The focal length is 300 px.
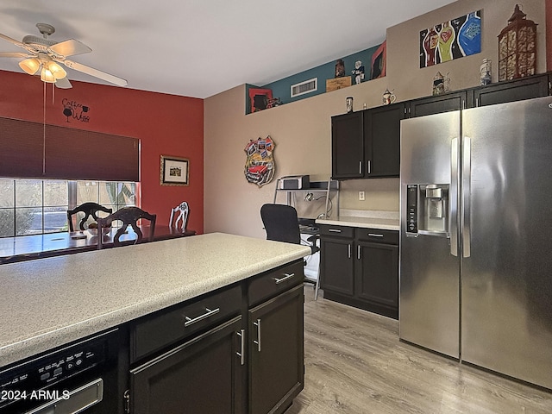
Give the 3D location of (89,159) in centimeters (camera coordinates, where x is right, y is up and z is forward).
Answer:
(-273, 70, 434)

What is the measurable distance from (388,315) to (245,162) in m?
3.23

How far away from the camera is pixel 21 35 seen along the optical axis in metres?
3.21

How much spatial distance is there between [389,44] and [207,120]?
138 inches

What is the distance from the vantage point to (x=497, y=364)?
197 centimetres

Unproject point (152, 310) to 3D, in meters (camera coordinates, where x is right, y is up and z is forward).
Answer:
(-0.36, -0.30, 0.86)

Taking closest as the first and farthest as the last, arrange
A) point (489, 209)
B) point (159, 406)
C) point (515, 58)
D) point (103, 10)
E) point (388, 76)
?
point (159, 406), point (489, 209), point (515, 58), point (103, 10), point (388, 76)

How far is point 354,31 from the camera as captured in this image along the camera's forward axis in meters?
3.28

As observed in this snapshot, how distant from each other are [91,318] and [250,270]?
60 cm

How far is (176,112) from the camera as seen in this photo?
536 centimetres

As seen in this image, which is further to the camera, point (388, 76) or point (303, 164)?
point (303, 164)

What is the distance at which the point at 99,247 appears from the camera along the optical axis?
252cm

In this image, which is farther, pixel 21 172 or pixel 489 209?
pixel 21 172

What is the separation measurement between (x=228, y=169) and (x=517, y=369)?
14.9 ft

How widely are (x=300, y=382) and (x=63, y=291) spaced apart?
1.27 meters

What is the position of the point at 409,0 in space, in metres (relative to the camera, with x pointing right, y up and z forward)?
(1.25, 1.94, 2.79)

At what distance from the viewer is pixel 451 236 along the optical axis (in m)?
2.12

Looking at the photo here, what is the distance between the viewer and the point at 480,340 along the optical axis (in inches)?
79.8

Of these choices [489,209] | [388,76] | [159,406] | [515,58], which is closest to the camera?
[159,406]

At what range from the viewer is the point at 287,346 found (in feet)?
4.95

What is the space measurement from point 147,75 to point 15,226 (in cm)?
268

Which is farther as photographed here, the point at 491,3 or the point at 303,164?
the point at 303,164

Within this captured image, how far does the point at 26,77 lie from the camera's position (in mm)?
3902
